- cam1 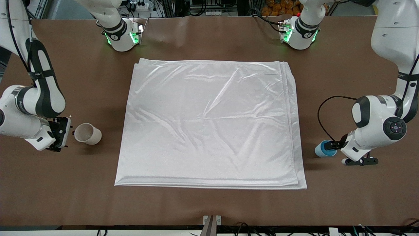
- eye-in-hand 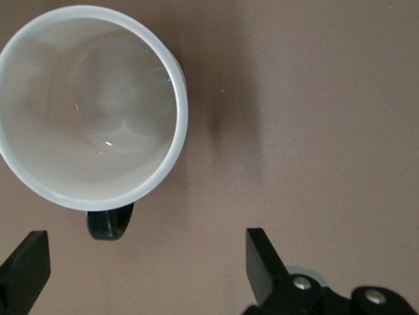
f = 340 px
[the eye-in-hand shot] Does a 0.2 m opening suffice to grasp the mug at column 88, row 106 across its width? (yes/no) Yes
